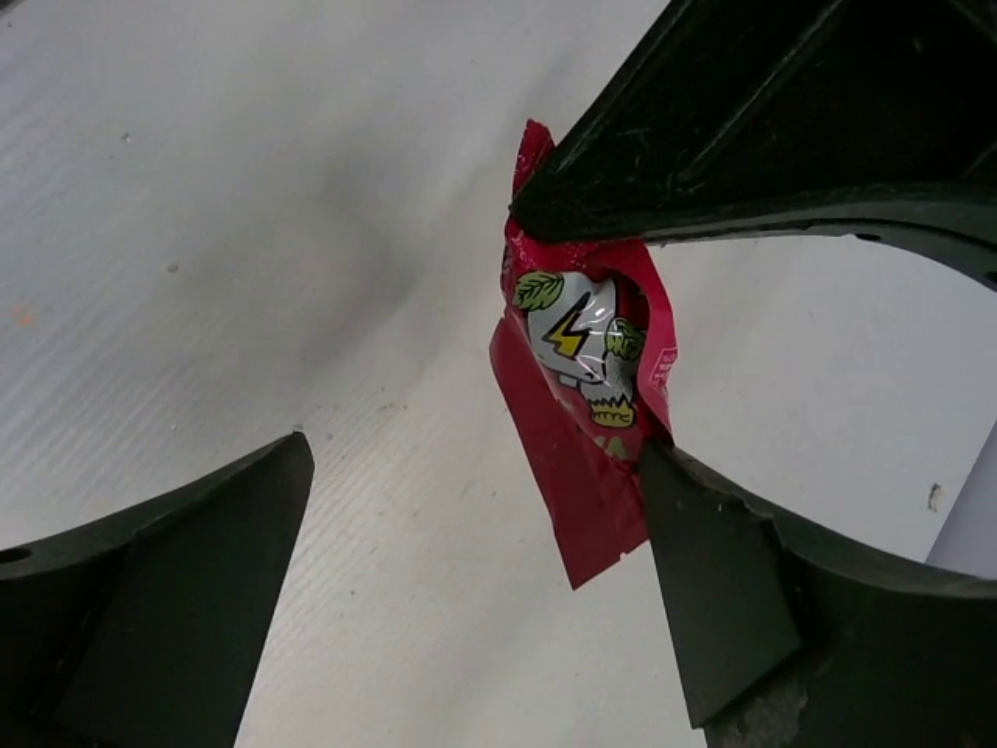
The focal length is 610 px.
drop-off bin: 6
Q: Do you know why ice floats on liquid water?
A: Ice floats because it is less dense than liquid water.
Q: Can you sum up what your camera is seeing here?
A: Black gripper fingers are around a crumpled red wrapper with a cartoon picture on it, above a scuffed white surface.
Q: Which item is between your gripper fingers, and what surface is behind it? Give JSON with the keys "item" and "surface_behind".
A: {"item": "red wrapper", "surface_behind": "white surface"}
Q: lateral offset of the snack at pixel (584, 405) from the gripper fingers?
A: Right 25 mm.
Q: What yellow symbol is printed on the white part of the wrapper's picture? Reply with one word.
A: Lightning
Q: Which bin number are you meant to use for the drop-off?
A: The drop-off bin is number 6.
